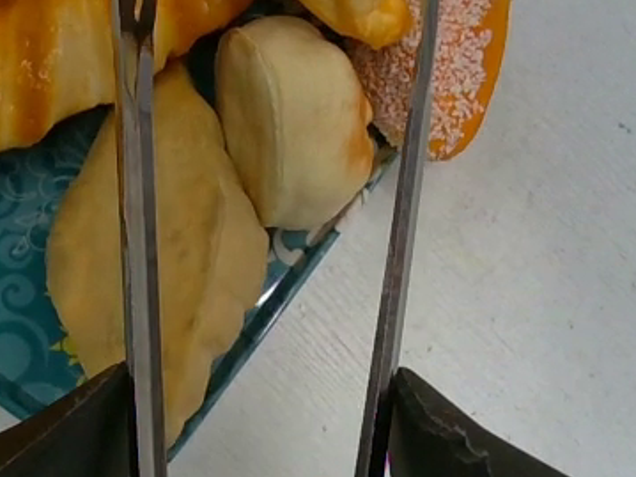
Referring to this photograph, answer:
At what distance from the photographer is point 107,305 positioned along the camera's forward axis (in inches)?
9.36

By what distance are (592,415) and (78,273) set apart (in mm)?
234

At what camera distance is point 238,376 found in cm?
29.4

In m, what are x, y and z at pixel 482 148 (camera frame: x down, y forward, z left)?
(-0.042, 0.335, -0.077)

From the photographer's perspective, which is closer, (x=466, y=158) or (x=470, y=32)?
(x=470, y=32)

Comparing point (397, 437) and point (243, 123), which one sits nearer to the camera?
point (397, 437)

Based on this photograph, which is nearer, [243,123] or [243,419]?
[243,123]

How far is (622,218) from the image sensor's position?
34.0cm

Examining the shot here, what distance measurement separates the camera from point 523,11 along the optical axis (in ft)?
1.160

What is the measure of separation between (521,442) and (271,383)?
11.6 cm

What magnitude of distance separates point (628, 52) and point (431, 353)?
18.3 centimetres

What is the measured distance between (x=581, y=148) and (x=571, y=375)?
10.9 cm

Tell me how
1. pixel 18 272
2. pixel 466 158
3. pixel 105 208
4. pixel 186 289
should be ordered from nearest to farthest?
pixel 186 289
pixel 105 208
pixel 18 272
pixel 466 158

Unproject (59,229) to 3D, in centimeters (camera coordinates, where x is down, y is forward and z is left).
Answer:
(-0.3, 25.5, 9.6)

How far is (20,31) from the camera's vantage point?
0.234m

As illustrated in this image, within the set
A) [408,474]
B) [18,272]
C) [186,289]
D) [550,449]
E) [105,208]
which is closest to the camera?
[408,474]

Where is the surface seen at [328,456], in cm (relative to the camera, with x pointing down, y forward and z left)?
(9.4, 29.3, -0.5)

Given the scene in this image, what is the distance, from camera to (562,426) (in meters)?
0.314

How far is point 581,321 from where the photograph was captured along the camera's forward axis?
32.6 centimetres

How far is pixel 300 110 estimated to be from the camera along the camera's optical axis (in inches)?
9.47

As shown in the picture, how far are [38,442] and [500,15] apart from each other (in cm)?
25.4

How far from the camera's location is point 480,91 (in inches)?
11.09
